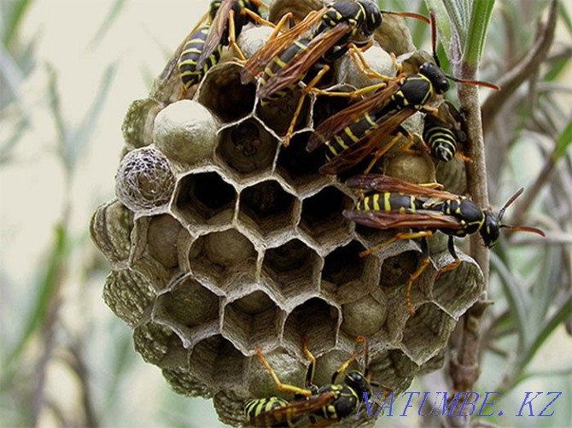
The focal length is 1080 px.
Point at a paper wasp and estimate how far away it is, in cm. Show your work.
Position in the image: (423, 217)
Edges: (345, 210), (543, 236)
Size in the image = sqrt((543 - 345)^2 + (236 - 210)^2) = 200 px
Real size ≈ 1.7 cm
Depth = focal length * real size / size in the image = 1080 * 1.7 / 200 = 9.2 cm
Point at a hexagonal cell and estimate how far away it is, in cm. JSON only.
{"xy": [187, 305], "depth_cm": 10.0}
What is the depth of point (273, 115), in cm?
10.0
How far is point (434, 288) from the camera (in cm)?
9.9
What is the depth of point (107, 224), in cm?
9.9
